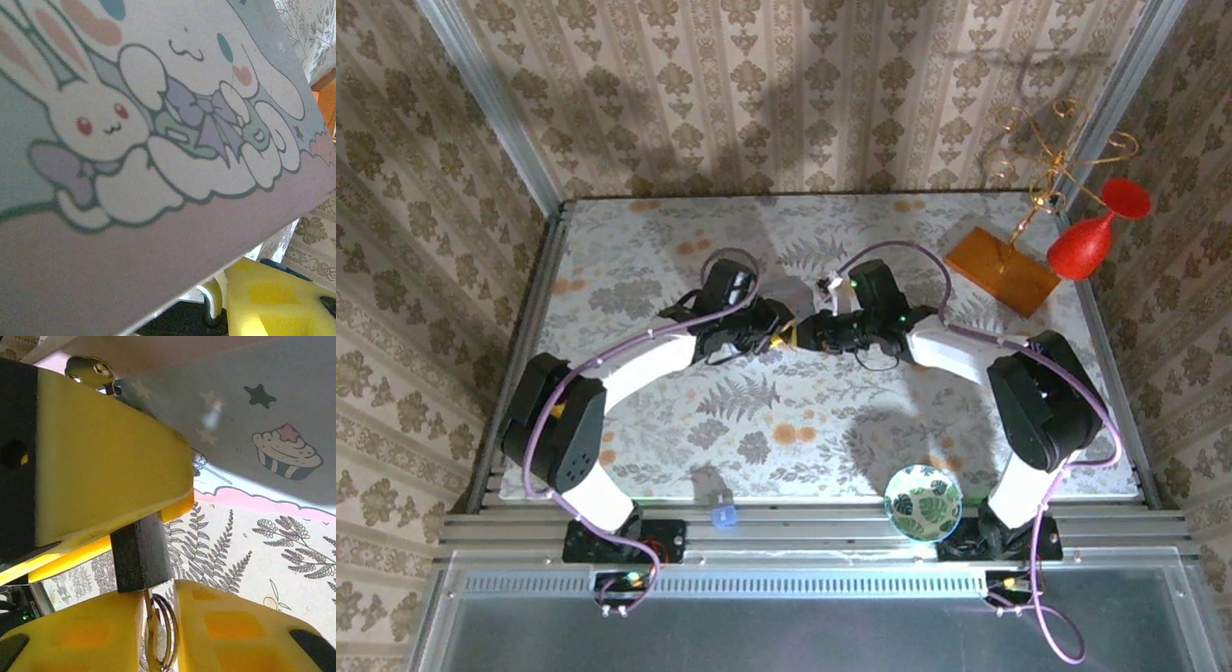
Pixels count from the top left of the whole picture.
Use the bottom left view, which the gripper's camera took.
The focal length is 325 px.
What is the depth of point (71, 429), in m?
0.065
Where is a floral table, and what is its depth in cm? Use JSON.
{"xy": [316, 564], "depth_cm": 16.5}
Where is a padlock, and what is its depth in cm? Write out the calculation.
Location: (142, 560)
Edges: (114, 558), (166, 548)
Size in the image = √((166 − 114)² + (558 − 548)²) = 53 px
True size ≈ 1.4 cm
Distance = focal length × true size / size in the image = 325 × 1.4 / 53 = 8.6 cm
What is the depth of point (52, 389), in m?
0.065
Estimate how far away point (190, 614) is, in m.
0.070
